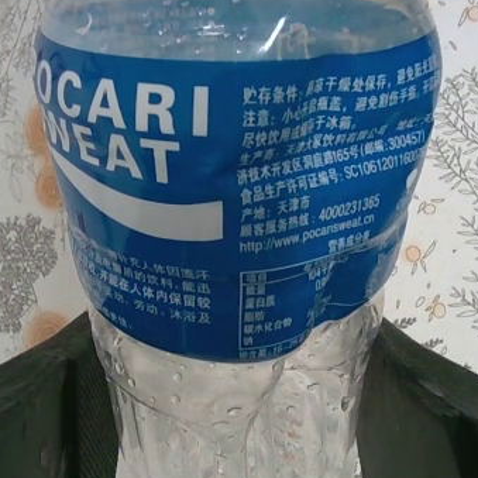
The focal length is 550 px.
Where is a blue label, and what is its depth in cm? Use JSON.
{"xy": [239, 192], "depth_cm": 6.8}
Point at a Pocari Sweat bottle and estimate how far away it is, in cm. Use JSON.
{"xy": [239, 75], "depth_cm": 6.2}
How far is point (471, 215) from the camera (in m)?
0.301
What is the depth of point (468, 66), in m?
0.303
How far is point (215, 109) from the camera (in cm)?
6.3
